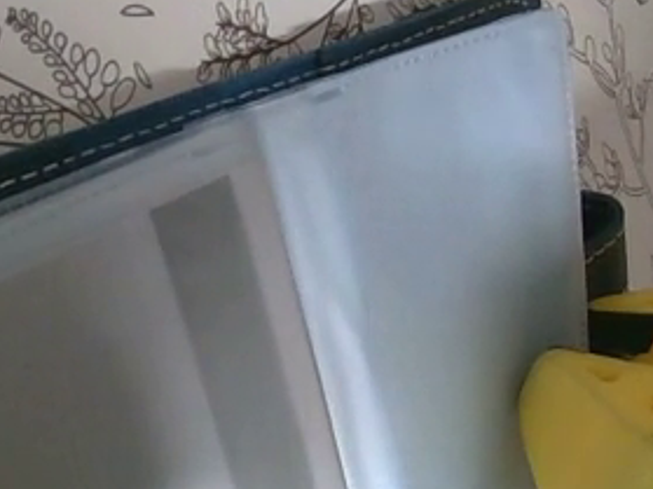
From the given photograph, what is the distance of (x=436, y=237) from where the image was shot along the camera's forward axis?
14.2 centimetres

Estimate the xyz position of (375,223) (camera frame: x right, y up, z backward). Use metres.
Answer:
(0.007, 0.003, -0.131)

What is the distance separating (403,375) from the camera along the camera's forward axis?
13.9 centimetres

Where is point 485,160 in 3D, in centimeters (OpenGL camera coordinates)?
(2.5, 1.3, -15.0)

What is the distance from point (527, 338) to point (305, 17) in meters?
0.068

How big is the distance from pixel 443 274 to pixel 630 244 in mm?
92

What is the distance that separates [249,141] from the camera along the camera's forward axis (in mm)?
113

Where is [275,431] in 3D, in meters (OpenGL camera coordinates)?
(-0.007, -0.024, -0.118)

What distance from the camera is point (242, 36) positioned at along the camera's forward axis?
0.424 feet

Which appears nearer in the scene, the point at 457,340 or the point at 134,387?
the point at 134,387

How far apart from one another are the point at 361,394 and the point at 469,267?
30 millimetres

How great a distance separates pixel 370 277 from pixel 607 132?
0.325 ft

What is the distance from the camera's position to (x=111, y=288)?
0.098 metres

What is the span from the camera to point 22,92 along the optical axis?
104 mm

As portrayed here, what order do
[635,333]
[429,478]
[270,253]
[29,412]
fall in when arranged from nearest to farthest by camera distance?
[29,412]
[270,253]
[429,478]
[635,333]

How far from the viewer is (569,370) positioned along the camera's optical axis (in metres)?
0.158

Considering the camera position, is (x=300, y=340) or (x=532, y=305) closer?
(x=300, y=340)

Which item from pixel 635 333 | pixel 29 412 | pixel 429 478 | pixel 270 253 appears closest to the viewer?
pixel 29 412

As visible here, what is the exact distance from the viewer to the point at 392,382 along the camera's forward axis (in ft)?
0.448

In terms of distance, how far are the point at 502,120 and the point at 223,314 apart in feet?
0.212

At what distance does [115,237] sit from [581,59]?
0.432 ft

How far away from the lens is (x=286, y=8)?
13.6 cm

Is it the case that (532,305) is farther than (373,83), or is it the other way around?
(532,305)
